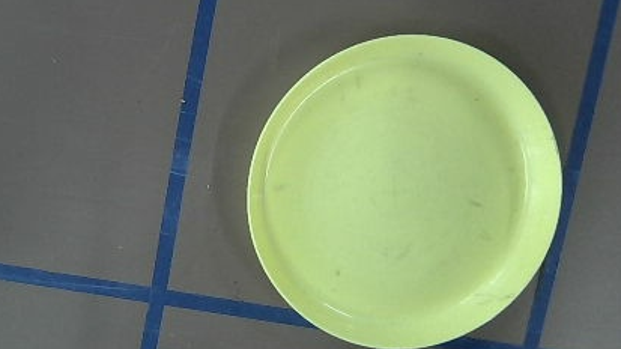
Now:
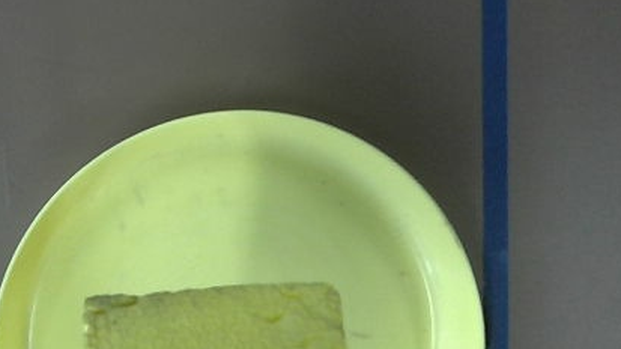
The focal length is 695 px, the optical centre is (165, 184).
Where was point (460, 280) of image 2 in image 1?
[549, 179]
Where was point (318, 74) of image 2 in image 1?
[488, 29]
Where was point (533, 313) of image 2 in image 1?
[585, 215]
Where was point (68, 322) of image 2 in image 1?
[294, 154]
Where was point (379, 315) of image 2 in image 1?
[490, 192]
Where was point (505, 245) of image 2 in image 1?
[579, 167]
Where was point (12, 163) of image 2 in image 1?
[282, 43]
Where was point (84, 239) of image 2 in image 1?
[318, 102]
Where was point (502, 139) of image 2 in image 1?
[593, 97]
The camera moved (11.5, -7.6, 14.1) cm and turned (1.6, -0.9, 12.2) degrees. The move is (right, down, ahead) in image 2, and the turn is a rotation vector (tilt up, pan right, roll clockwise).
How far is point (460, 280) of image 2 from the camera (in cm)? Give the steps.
In image 1: (549, 179)
Lens distortion: small
Without the rotation = (549, 179) rotated by (-1.6, 0.9, -12.2) degrees = (555, 115)
Disparity in y = 115 - 280 = -165 px
Pixels from centre = 115 - 184 = -69 px
Depth = (focal length * move down - pixels from centre * move ahead) / disparity = (695 * (-7.6) - (-69) * 14.1) / (-165) = (-5282 - (-972.9)) / (-165) = -4309.1 / (-165) = 26.1 cm
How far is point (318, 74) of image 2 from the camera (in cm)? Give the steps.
In image 1: (488, 29)
Lens distortion: small
Without the rotation = (488, 29) rotated by (-1.6, 0.9, -12.2) degrees = (461, -18)
Disparity in x = 461 - 318 = 143 px
Pixels from centre = 461 - 165 = 296 px
Depth = (focal length * move right - pixels from centre * move ahead) / disparity = (695 * 11.5 - 296 * 14.1) / 143 = (7992.5 - 4173.6) / 143 = 3818.9 / 143 = 26.7 cm
